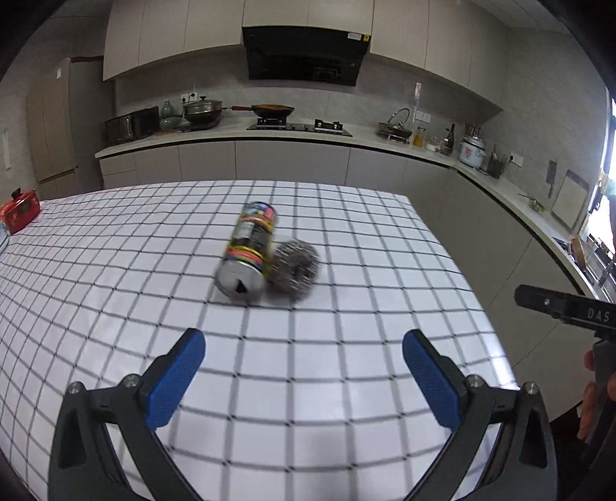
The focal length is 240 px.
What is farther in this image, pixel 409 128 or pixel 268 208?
pixel 409 128

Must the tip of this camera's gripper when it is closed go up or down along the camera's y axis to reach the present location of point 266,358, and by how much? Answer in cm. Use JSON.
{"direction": "down", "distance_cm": 5.0}

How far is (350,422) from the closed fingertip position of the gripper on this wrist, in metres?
0.104

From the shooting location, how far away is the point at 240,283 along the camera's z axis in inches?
9.06

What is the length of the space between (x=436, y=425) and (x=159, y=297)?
0.315 metres

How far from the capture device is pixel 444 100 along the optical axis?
152.9cm

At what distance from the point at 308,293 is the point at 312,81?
6.644ft

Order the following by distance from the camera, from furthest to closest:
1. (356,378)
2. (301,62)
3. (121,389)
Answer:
(301,62), (356,378), (121,389)

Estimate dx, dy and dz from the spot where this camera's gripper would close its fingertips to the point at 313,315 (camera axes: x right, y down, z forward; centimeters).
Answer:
(1.4, 1.9, 10.9)

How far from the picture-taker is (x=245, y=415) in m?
0.154

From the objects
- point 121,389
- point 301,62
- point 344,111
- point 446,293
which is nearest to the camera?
point 121,389

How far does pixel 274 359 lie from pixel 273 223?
0.551 feet

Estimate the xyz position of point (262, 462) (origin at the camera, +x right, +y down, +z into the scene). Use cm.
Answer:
(-2.8, 14.6, 12.5)

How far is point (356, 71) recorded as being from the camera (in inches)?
54.30

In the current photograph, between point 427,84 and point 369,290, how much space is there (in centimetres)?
230.8

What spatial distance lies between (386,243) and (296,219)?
0.498 feet

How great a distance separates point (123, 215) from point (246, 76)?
73.42 inches

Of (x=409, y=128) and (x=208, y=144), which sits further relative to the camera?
(x=409, y=128)

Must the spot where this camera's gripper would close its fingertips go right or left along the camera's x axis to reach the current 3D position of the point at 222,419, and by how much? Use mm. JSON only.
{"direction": "left", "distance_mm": 61}

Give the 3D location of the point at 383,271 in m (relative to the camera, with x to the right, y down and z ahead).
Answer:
(0.111, 0.012, 0.303)

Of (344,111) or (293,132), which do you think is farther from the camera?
(344,111)

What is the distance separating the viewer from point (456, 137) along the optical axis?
1735mm

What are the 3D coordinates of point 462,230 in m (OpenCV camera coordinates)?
(1.192, -0.241, 1.437)

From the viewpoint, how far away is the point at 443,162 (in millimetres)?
1442

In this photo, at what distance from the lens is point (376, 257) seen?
0.325 meters

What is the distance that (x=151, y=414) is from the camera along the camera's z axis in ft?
0.178

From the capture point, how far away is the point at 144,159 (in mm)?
1412
